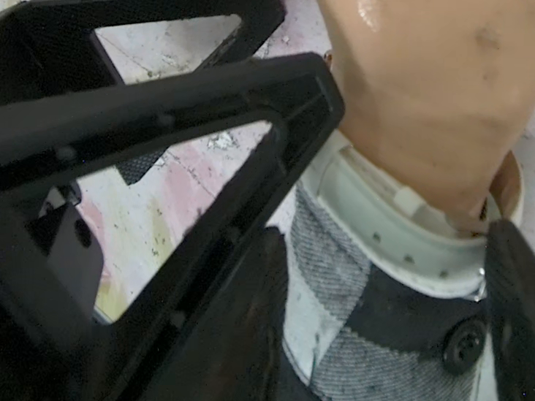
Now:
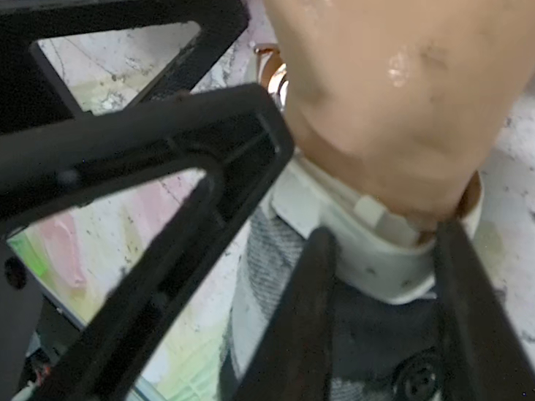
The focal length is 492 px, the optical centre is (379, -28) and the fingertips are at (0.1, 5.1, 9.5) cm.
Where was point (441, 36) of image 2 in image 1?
[495, 18]
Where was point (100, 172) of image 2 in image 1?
[190, 119]
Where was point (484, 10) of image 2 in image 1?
out of view
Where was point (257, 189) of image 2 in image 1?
[314, 142]
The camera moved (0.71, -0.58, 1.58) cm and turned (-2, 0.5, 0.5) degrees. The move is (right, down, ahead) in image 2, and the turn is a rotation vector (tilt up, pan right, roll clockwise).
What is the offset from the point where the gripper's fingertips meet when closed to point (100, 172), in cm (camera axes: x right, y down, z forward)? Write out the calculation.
Match in image 1: (190, 119)
Lens distortion: small
Without the rotation = (190, 119) rotated by (2, -0.5, -0.5) degrees = (188, 103)
Disparity in x = 188 - 100 = 88 px
Pixels from centre = 188 - 379 = -191 px
Depth = (focal length * move right - pixels from centre * move ahead) / disparity = (492 * 0.71 - (-191) * 1.58) / 88 = (349.32 - (-301.78)) / 88 = 651.1 / 88 = 7.4 cm
Right of the camera: about -4.2 cm
Down from the camera: about 2.8 cm
From the fingertips = (right, down, depth) - fingertips = (-4.2, 2.8, 7.4) - (0.1, 5.1, 9.5) = (-4.3, -2.3, -2.1) cm
Would the fingertips close on that exact spot? no
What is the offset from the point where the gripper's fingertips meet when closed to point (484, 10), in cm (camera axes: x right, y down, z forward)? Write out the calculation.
Match in image 1: out of view, so can't triangulate
Estimated depth: about 8.0 cm
Right of the camera = (x - centre x) * depth / focal length = (484 - 379) * 8.0 / 492 = 1.7 cm
Down from the camera = (y - centre y) * depth / focal length = (10 - (-28)) * 8.0 / 492 = 0.6 cm
From the fingertips = (right, down, depth) - fingertips = (1.7, 0.6, 8.0) - (0.1, 5.1, 9.5) = (1.6, -4.5, -1.5) cm
Would the fingertips close on that exact spot? no
